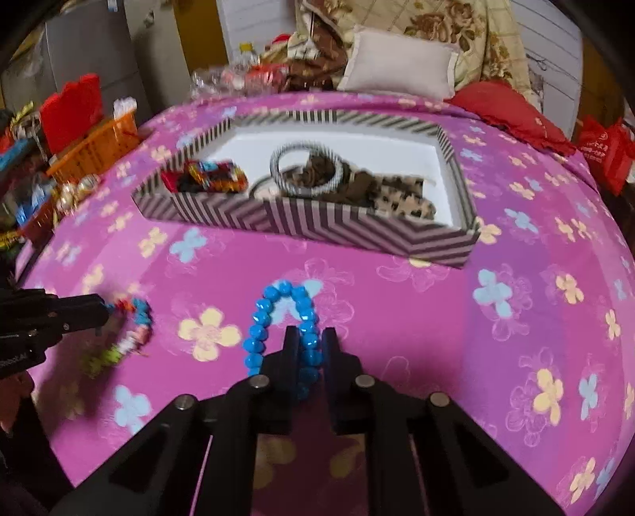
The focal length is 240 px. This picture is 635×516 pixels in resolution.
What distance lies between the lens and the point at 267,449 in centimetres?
9.7

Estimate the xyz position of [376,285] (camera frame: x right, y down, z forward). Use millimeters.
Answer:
(44, 9, 151)

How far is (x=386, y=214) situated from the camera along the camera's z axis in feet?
0.450

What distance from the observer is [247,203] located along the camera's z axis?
0.545 ft

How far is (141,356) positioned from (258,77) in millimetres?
974

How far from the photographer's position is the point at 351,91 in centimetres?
65.8

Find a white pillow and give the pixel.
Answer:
(401,64)

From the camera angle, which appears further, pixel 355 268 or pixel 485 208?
pixel 485 208

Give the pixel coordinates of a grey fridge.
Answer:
(87, 52)

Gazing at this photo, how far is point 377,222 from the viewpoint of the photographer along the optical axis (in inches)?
5.67

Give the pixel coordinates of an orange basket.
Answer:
[99,146]

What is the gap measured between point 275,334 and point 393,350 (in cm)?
6.8

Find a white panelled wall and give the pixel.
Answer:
(254, 24)

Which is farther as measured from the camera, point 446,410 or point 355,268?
point 355,268

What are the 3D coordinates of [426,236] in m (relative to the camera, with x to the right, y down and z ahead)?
(0.076, -0.022, 0.139)

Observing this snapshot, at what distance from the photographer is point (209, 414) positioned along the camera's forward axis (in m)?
0.065

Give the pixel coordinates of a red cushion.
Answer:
(512, 115)

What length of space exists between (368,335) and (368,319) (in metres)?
0.011

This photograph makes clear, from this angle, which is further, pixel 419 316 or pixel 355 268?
pixel 355 268

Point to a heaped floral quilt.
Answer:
[456,24]

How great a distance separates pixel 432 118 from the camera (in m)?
0.366

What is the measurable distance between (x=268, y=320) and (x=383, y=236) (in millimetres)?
90

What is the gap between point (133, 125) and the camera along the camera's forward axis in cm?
45.7
